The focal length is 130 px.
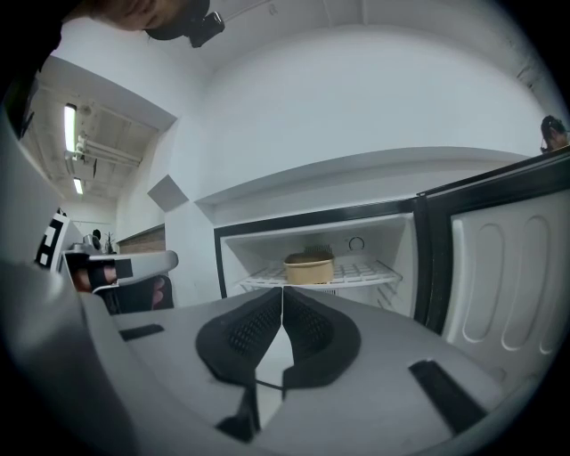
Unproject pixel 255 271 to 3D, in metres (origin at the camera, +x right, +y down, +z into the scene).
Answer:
(-0.091, 0.137, 0.384)

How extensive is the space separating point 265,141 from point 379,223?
630 mm

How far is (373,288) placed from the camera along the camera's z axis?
0.351 m

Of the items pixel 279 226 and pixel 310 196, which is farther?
pixel 310 196

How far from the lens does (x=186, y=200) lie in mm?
744

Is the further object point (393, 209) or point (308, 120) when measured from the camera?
point (308, 120)

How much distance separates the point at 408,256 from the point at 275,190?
665mm

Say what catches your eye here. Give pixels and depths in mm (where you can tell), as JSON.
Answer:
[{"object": "fridge", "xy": [311, 246], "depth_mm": 435}, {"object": "wire shelf", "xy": [356, 272]}, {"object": "open door", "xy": [498, 277]}, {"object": "round tan container", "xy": [309, 267], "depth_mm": 248}]

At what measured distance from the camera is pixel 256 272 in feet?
1.284

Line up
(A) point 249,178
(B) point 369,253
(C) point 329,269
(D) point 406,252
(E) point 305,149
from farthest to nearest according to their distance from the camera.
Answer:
(A) point 249,178 > (E) point 305,149 > (B) point 369,253 > (C) point 329,269 > (D) point 406,252

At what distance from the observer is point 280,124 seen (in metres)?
0.580

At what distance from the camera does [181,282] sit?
0.745 meters

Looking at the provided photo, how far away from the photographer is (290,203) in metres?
0.703

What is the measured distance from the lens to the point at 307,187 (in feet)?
2.218

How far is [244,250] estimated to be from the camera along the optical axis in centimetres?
35.1

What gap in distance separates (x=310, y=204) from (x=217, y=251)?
0.499 meters

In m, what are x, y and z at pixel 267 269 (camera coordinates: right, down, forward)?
(-0.060, 0.148, 0.435)

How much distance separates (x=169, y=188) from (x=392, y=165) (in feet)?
4.171
